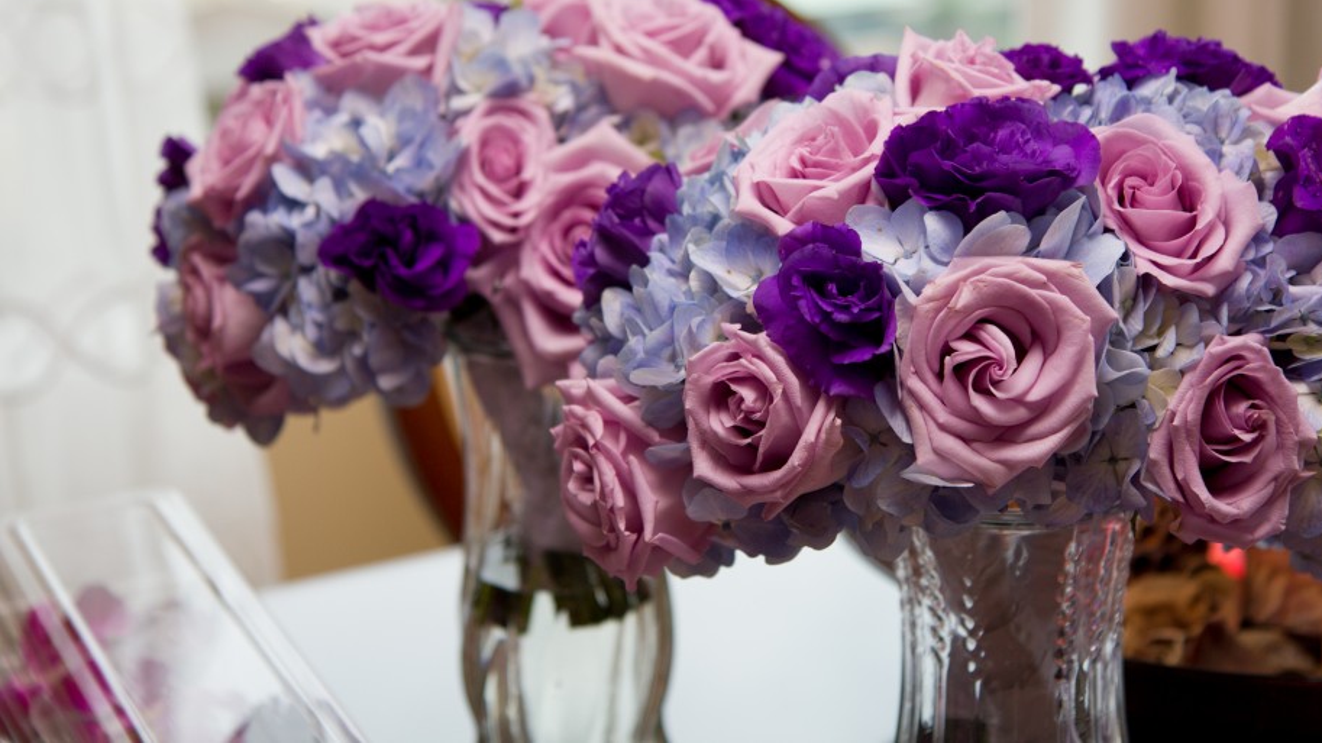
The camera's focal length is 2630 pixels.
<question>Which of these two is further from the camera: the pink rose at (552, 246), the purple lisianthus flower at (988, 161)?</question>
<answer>pink rose</answer>
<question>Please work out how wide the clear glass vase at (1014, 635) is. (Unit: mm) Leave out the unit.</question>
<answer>93</answer>
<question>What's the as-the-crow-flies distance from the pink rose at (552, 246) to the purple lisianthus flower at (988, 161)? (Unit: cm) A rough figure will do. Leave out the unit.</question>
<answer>21</answer>
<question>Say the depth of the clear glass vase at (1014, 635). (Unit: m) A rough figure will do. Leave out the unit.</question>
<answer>0.91</answer>
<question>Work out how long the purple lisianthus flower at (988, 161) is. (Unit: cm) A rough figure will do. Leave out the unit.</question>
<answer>7</answer>
